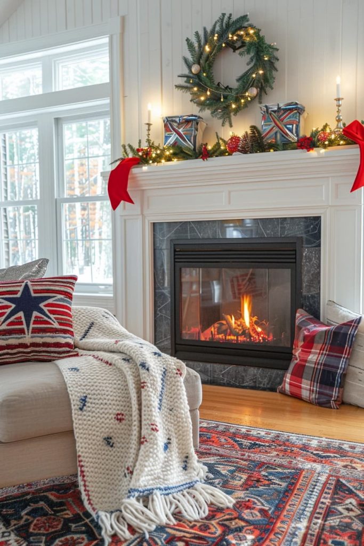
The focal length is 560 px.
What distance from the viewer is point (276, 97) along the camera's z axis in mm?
3580

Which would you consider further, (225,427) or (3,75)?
(3,75)

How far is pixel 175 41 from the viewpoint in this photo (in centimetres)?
387

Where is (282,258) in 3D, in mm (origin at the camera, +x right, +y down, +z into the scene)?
(634, -93, 3523)

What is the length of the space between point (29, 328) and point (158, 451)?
29.7 inches

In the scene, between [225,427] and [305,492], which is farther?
[225,427]

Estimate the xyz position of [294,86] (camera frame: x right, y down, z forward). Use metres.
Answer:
(0.72, -1.18, 3.53)

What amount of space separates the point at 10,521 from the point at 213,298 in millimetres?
2216

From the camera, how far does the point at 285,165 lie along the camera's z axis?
3.38 m

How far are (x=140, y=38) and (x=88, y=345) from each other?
100 inches

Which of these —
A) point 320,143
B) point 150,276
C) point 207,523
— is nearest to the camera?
point 207,523

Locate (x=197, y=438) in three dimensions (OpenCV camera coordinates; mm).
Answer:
(66, 682, 2295)

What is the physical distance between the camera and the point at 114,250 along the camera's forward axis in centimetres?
416

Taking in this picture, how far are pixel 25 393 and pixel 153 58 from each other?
112 inches

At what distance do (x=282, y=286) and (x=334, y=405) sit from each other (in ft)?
2.78

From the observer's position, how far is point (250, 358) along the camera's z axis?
3.66 m

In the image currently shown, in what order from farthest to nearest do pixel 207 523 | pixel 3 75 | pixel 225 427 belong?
pixel 3 75, pixel 225 427, pixel 207 523

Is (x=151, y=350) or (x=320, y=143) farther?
(x=320, y=143)

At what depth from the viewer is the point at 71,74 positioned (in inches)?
178

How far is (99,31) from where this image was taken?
4164 mm

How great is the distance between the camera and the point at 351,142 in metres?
3.25

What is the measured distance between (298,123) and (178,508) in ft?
7.81

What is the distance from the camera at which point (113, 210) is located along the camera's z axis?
13.4 feet
